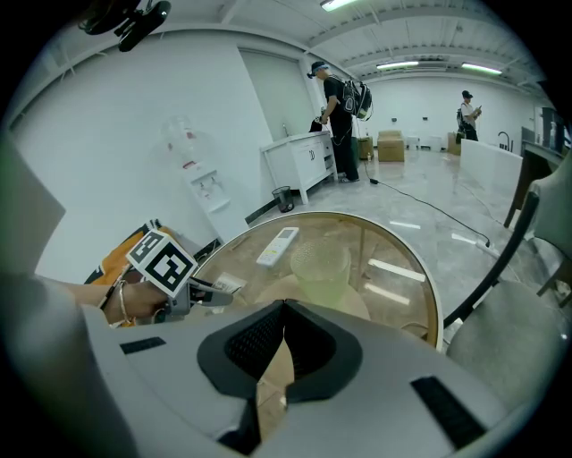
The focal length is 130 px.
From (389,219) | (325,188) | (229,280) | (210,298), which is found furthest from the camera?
(325,188)

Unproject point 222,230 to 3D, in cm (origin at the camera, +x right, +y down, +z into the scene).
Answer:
(-59.1, -3.3, 119.3)

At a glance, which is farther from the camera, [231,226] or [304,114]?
[304,114]

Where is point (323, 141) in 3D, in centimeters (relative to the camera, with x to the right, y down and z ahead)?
(52.4, -131.6, 168.1)

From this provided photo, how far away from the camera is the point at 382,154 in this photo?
237.8 cm

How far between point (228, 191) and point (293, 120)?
1902 millimetres

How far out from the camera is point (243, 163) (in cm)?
147.2

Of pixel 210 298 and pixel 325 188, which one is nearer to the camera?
pixel 210 298

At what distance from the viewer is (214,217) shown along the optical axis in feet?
3.66

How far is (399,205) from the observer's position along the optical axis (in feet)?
3.53

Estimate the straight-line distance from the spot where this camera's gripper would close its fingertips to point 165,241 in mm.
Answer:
168

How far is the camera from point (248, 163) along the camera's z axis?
151.4 centimetres

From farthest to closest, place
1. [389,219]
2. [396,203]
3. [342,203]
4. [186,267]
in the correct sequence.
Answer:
1. [342,203]
2. [396,203]
3. [389,219]
4. [186,267]

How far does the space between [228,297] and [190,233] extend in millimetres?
1345

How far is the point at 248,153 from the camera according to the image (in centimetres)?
148.1

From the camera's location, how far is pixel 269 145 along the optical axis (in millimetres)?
1460

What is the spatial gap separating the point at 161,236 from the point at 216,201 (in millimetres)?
1086

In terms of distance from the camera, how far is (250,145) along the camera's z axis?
1467mm

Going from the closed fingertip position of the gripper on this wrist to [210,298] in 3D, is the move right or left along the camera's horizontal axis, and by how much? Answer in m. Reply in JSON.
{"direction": "left", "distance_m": 0.128}

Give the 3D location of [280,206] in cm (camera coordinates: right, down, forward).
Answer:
(-7.8, -34.7, 167.4)

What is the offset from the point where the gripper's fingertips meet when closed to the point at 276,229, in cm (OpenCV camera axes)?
(-2.9, -6.9, 38.8)

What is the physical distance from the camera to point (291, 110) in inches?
74.09

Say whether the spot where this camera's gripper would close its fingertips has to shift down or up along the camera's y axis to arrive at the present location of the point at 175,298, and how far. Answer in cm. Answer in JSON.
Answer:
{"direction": "down", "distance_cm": 4.2}

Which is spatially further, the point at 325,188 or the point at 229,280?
the point at 325,188

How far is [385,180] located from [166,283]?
233.4cm

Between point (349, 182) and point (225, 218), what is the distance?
5.867 feet

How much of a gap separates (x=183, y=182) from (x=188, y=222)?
1.301ft
